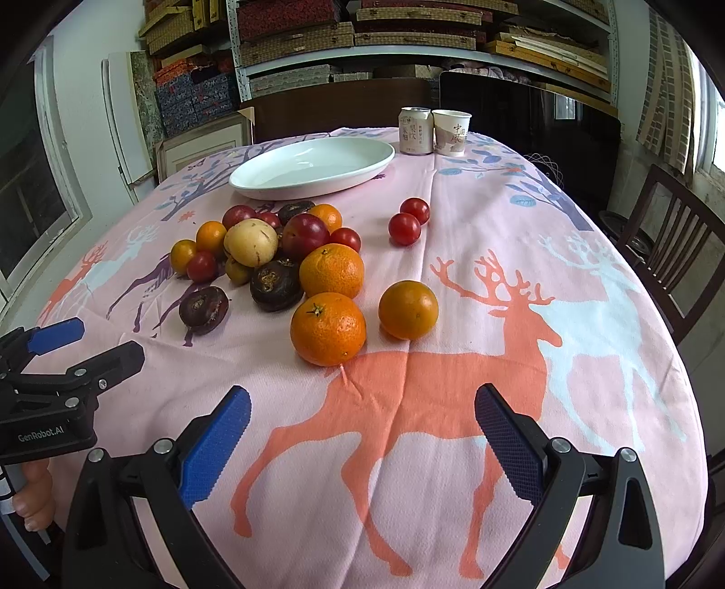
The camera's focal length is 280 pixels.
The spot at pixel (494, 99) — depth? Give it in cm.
201.5cm.

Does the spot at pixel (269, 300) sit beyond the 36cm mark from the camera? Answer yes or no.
No.

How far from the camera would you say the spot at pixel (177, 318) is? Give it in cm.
21.0cm.

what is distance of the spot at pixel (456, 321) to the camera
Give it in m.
0.186m.

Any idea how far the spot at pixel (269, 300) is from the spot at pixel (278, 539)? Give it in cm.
15.9cm.

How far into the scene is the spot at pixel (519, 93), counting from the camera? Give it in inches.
67.6in.

